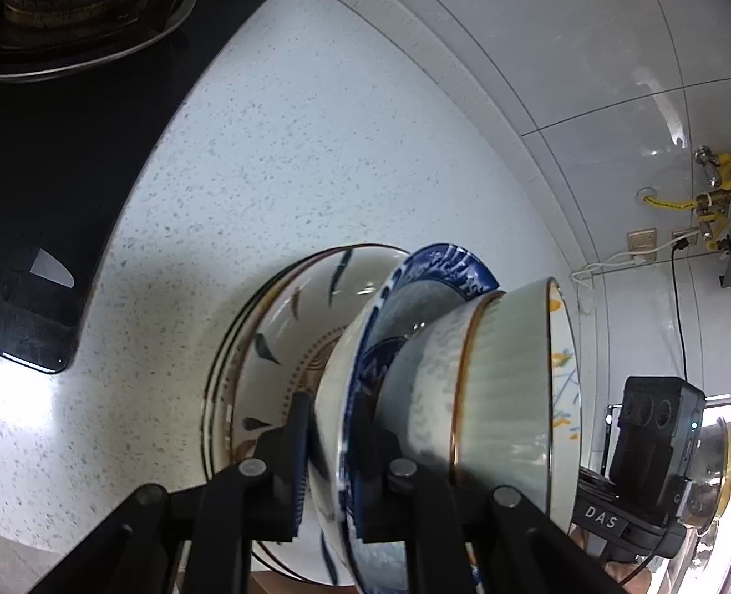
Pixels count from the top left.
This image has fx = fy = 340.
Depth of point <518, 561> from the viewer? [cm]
4.8cm.

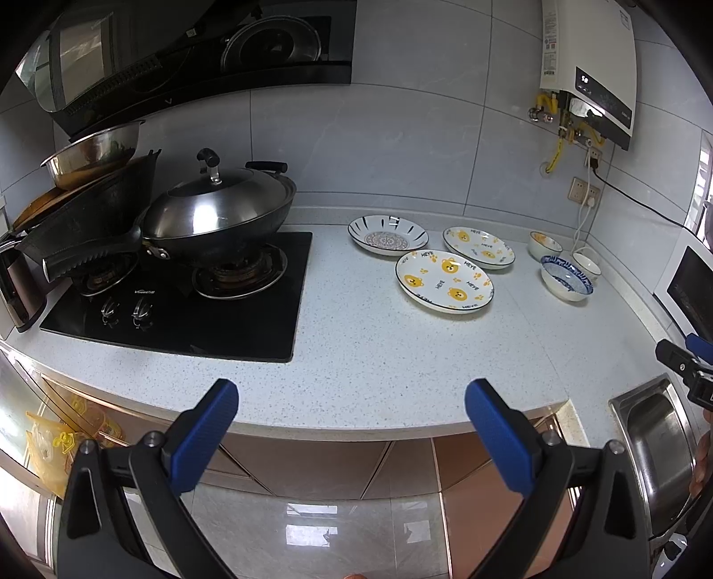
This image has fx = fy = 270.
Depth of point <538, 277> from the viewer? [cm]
65.4cm.

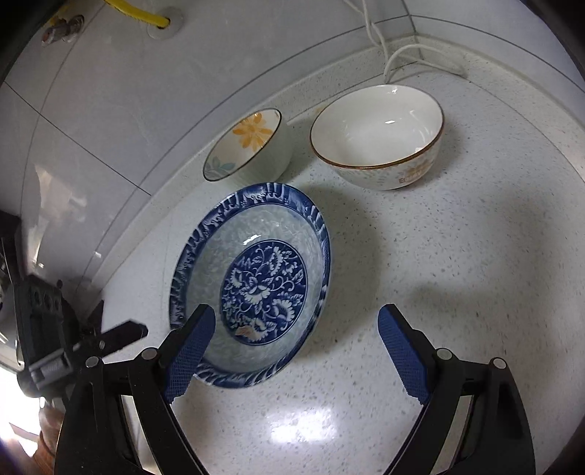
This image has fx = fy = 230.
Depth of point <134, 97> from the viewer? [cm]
26.1cm.

